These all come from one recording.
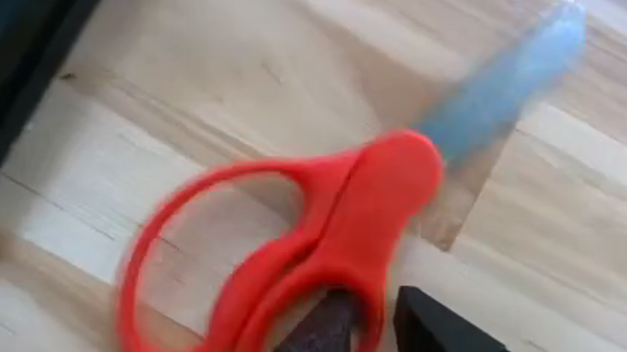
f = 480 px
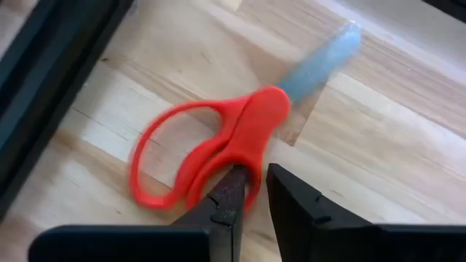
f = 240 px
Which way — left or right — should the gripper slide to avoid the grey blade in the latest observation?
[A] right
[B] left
B
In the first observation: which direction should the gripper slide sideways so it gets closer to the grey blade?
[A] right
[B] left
A
